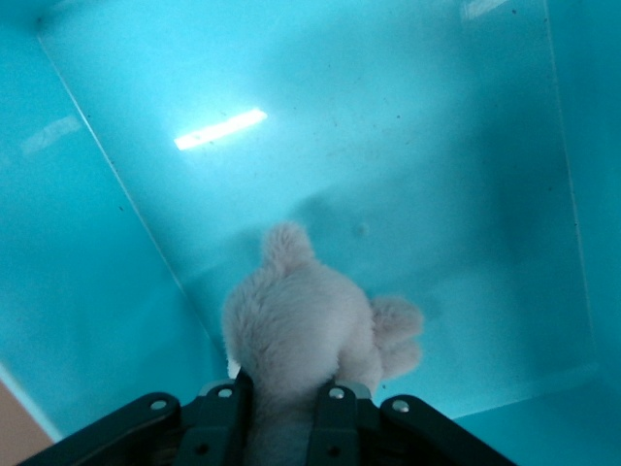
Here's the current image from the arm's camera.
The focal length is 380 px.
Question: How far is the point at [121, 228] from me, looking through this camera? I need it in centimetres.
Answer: around 18.8 cm

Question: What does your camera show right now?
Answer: My camera shows a fluffy, pale grey plush toy between my black gripper fingers, with a blue bin beneath it.

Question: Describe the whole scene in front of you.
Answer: I'm looking down into a glossy blue bin that fills most of the view, with light reflecting off its bottom and a few dark specks on it. A soft, pale grey plush toy is between my two black gripper fingers at the lower edge. Apart from the toy, the bin looks empty, and a bit of brown surface shows outside it at the lower left.

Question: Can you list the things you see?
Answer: I see a pale fluffy plush toy, a blue bin and my own black gripper fingers.

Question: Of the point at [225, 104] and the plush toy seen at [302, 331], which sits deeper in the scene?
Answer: the point at [225, 104]

